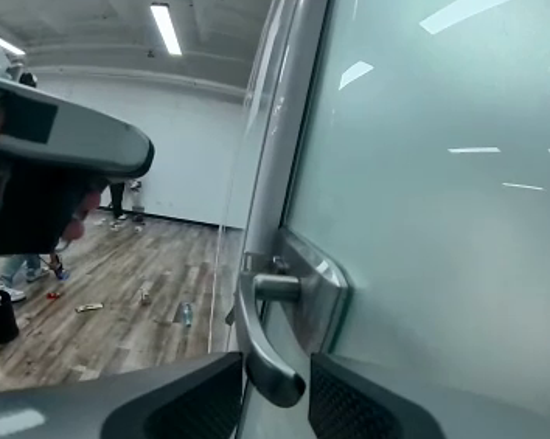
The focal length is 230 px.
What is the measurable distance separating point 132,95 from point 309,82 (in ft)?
18.128

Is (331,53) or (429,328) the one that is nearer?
(429,328)

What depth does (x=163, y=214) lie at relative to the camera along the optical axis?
4866 millimetres

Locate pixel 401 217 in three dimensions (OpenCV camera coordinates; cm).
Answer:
(7.4, -0.2, 12.8)

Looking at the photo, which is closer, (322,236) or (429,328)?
(429,328)

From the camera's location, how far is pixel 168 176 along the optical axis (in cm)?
473.2

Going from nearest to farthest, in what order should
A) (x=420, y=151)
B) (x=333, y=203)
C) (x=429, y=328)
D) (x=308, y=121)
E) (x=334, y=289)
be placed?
(x=429, y=328)
(x=420, y=151)
(x=334, y=289)
(x=333, y=203)
(x=308, y=121)

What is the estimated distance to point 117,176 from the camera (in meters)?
0.117

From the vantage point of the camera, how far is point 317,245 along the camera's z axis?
8.65 inches

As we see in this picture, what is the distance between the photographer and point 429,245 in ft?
0.347

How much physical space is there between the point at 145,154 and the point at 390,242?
0.152 m

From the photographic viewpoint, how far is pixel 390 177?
0.467ft

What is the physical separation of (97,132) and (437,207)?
0.599 feet

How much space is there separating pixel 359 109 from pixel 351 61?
6.8 centimetres

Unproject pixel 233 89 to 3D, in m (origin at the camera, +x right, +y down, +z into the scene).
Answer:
(-0.844, -2.701, 4.540)

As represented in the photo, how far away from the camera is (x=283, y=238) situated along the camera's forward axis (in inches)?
10.60

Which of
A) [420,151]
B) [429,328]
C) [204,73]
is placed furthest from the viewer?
[204,73]

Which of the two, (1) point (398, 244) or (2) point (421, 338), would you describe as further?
(1) point (398, 244)

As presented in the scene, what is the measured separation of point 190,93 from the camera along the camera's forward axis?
14.797 ft

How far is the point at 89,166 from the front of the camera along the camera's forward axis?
0.345ft

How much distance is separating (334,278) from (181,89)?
5487mm

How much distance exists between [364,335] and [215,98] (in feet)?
17.690

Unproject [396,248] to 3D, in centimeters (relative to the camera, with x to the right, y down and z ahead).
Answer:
(7.1, 1.6, 12.7)
